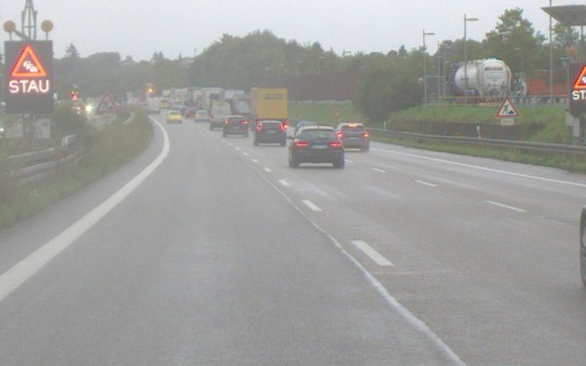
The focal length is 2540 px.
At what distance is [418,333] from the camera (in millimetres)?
18874

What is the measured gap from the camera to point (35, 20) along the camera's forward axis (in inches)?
2833

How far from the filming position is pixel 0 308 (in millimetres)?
20981

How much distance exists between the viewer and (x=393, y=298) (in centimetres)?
2240
